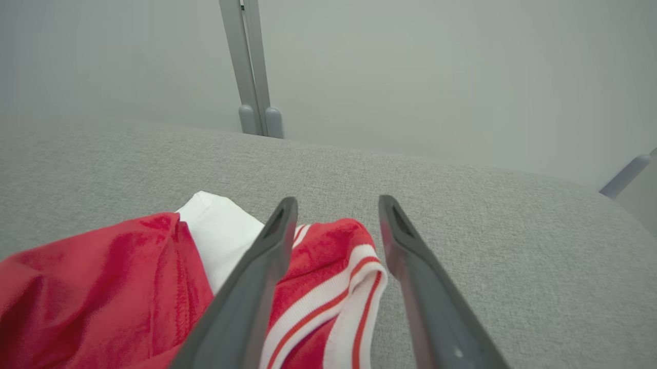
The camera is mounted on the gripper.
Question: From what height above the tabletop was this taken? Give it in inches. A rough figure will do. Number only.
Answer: 7

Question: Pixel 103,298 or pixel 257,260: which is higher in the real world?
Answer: pixel 257,260

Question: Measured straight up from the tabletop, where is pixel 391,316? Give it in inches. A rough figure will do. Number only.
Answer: 0

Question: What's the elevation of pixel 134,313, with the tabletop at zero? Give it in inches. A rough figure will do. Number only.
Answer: 1

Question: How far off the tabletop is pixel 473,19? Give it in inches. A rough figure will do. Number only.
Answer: 5

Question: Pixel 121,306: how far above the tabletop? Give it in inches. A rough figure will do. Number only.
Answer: 1

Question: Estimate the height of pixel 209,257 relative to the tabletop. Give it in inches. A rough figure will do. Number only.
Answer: 0

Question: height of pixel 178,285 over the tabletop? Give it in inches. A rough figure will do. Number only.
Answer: 1

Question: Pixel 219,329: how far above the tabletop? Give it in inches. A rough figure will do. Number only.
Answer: 4

